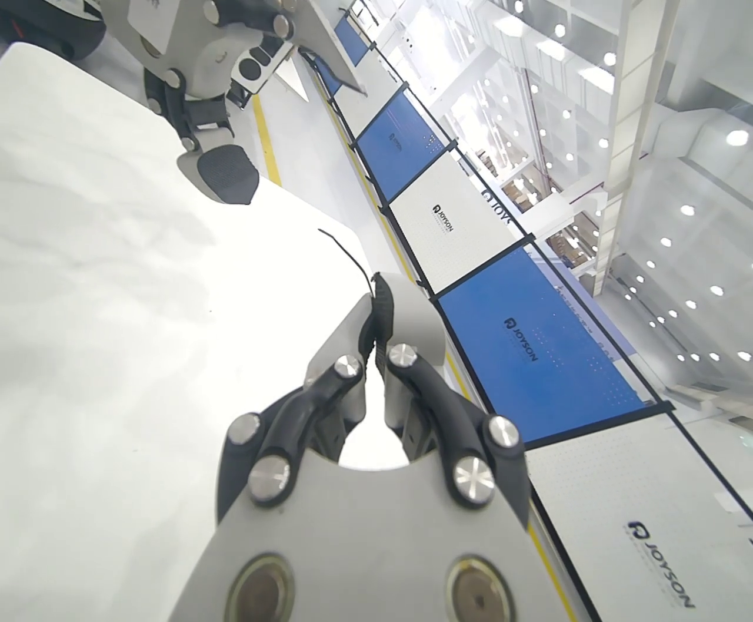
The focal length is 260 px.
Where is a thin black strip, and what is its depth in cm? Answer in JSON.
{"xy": [448, 148], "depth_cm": 268.8}
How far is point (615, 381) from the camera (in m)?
1.448
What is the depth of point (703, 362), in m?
4.609
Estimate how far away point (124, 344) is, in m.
0.227
